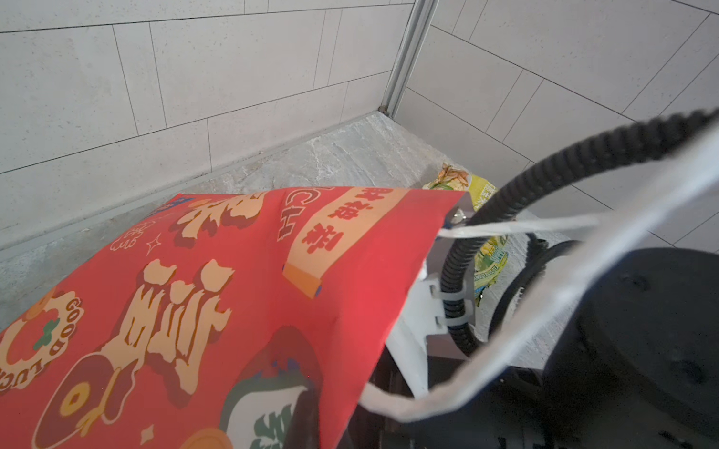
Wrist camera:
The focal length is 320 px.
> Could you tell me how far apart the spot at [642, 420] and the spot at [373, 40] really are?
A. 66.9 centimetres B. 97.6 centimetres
A
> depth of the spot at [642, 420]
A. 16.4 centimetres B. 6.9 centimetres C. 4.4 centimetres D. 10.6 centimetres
D
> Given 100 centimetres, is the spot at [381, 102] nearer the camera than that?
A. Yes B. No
A
